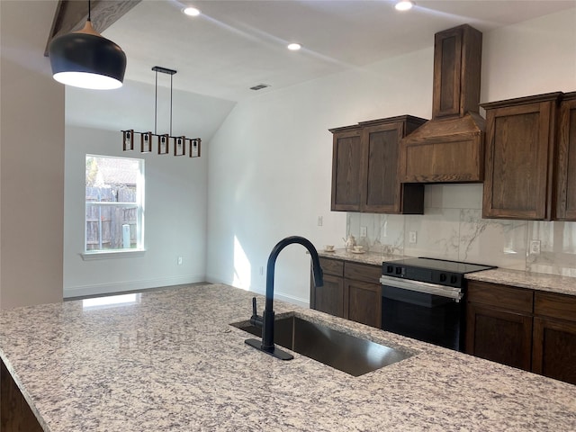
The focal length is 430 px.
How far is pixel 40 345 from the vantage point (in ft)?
4.60

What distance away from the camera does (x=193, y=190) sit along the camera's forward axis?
7.09m

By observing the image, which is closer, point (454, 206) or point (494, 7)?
point (494, 7)

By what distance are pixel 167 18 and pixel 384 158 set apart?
2207mm

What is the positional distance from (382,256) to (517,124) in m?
1.62

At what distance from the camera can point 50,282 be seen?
120 inches

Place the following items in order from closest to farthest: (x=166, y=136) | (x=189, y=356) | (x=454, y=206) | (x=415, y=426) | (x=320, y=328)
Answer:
(x=415, y=426), (x=189, y=356), (x=320, y=328), (x=454, y=206), (x=166, y=136)

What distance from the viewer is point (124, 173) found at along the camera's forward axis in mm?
6477

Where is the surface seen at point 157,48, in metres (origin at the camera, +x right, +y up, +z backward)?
(-1.27, 1.63, -4.14)

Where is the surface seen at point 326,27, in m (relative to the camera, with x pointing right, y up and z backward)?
(0.32, 1.57, -3.57)

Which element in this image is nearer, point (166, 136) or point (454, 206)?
point (454, 206)

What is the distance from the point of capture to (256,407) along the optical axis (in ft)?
3.30

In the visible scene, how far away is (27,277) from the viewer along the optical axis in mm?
2965

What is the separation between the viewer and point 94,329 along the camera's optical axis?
156 cm

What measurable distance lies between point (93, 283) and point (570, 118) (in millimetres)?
5926

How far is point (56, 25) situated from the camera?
296cm

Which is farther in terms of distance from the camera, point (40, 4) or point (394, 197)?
point (394, 197)

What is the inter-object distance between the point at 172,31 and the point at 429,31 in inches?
87.1

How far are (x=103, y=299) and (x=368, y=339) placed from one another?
4.15 feet

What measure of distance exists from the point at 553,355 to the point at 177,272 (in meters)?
5.56

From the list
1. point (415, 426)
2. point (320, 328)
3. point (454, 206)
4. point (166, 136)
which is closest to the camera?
point (415, 426)

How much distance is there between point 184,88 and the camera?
5648 mm

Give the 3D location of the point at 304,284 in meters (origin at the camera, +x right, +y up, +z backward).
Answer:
(0.20, -0.85, -5.25)
